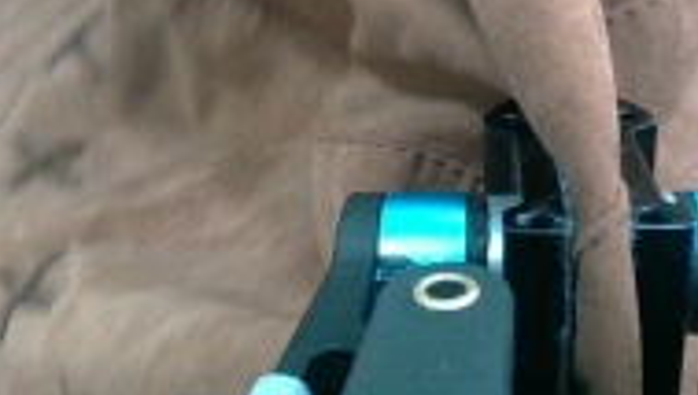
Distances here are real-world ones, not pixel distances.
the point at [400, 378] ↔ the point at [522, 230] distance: 28 mm
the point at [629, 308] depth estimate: 83 mm
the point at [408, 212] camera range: 92 mm
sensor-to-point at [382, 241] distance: 89 mm
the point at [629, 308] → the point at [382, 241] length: 28 mm
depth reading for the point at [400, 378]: 64 mm
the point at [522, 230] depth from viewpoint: 85 mm
